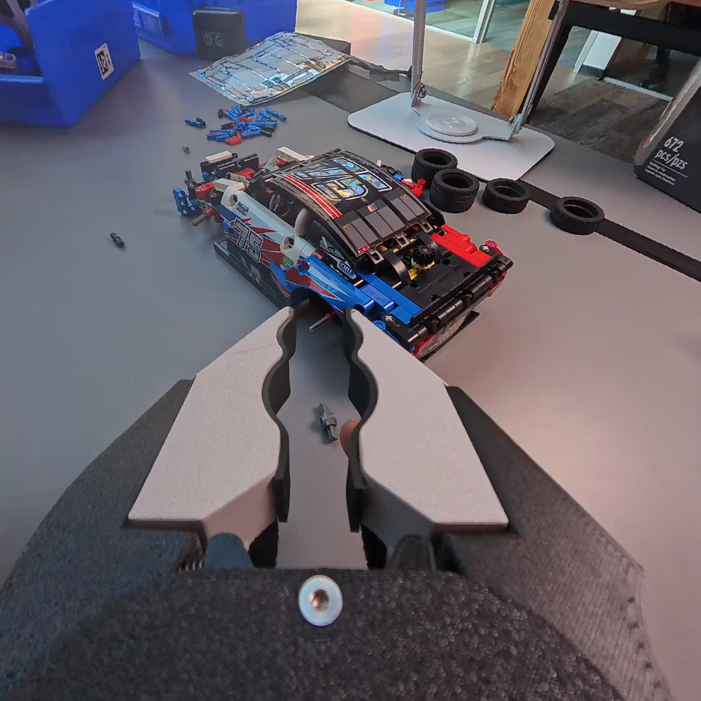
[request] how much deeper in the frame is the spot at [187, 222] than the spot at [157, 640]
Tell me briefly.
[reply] Around 263 mm deeper.
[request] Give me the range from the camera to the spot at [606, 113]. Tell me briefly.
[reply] 2542 mm.
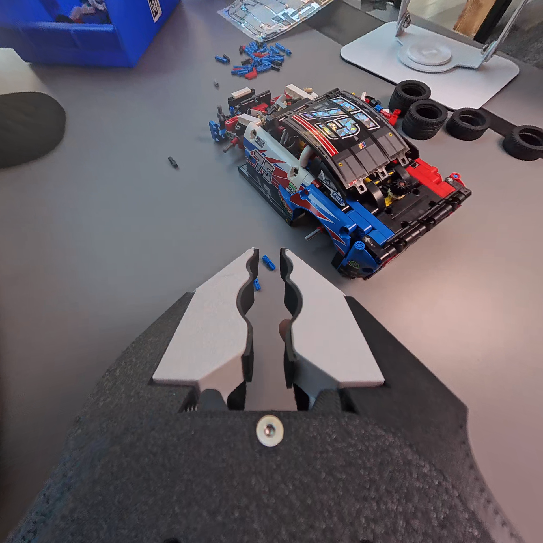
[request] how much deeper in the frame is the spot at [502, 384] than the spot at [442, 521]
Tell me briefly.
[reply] Around 128 mm deeper.
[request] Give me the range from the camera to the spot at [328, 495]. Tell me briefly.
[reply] 41 mm.
